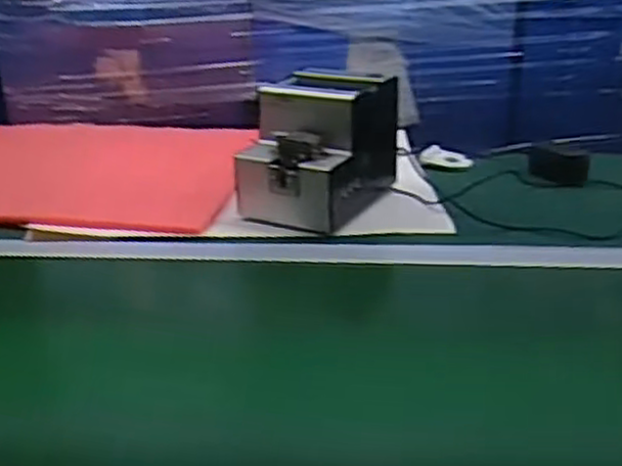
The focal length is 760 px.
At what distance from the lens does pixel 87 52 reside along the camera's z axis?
1217 mm

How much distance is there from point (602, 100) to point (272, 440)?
29.28 inches

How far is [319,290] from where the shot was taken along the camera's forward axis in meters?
1.231

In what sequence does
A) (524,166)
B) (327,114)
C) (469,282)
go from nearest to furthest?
(327,114)
(524,166)
(469,282)

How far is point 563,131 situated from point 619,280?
1.009 ft

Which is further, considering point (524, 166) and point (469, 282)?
point (469, 282)

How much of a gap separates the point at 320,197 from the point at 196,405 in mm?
542

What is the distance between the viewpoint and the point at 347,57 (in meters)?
1.206

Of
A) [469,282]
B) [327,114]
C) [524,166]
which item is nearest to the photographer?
[327,114]

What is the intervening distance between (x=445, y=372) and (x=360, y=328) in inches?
5.81

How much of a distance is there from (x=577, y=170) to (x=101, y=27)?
2.443 feet

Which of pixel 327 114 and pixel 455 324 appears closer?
pixel 327 114

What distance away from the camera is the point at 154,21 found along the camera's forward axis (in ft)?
3.906

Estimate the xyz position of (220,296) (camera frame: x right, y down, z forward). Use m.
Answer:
(-0.149, 0.105, 1.251)

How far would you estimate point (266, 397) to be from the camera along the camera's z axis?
1.224 metres

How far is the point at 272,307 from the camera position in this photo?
1241mm

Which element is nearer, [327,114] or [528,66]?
[327,114]

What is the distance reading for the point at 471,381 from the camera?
1.172m

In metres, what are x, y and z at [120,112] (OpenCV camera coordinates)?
(-0.314, -0.198, 1.254)

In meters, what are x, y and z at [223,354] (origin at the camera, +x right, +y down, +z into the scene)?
(-0.143, 0.198, 1.242)

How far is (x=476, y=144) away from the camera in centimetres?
122.3

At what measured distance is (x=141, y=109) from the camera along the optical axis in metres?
1.254

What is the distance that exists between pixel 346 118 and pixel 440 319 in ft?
1.514
